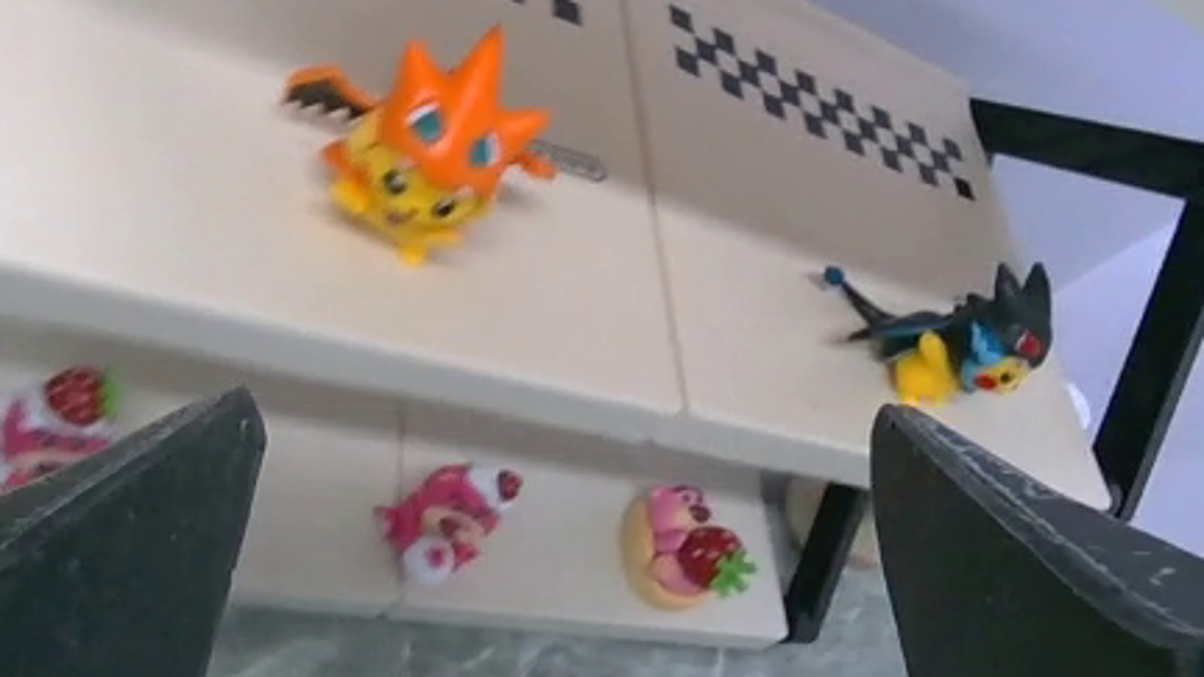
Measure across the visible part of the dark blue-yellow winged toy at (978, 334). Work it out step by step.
Physical span: about 6.9 cm
Edges: (848, 334), (1052, 334)
Span in the image = 1052 - 848 = 204 px
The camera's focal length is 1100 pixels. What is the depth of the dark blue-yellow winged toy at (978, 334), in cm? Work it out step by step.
Depth = focal length * physical span / span in the image = 1100 * 6.9 / 204 = 37.2 cm
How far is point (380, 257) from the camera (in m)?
0.303
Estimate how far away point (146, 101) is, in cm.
28.4
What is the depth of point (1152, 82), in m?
0.795
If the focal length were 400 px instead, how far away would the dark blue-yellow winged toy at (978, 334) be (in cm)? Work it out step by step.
Depth = focal length * physical span / span in the image = 400 * 6.9 / 204 = 13.5 cm
